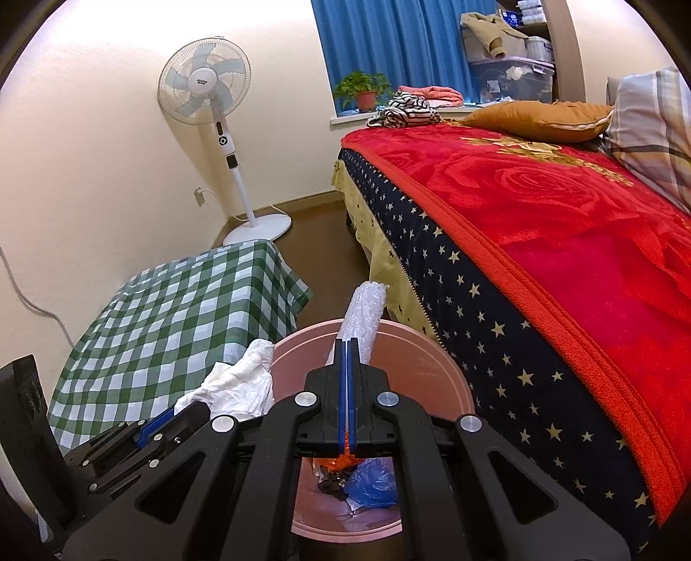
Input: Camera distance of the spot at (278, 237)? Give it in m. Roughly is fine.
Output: Approximately 1.32 m.
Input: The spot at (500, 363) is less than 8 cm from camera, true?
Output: No.
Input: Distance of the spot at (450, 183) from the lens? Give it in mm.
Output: Approximately 276 mm.
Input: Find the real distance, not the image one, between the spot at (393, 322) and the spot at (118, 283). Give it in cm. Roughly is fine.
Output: Approximately 75 cm.
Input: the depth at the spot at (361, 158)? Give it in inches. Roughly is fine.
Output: Approximately 22 in.
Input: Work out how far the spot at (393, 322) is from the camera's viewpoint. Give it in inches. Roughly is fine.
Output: Approximately 12 in.
